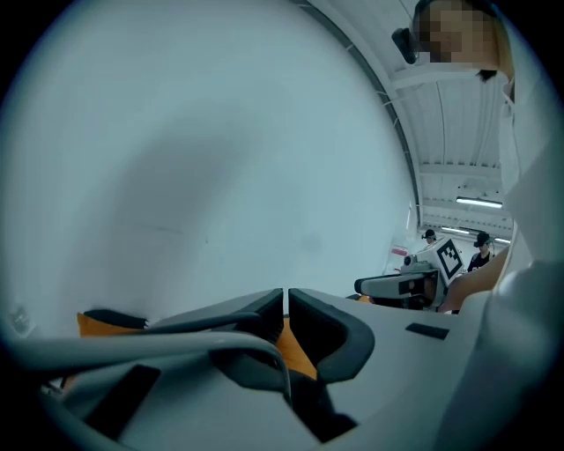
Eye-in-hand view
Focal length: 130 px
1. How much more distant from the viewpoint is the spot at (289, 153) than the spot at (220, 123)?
~5.7 inches
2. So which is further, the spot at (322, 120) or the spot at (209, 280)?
the spot at (322, 120)
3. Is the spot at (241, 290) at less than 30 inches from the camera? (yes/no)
yes
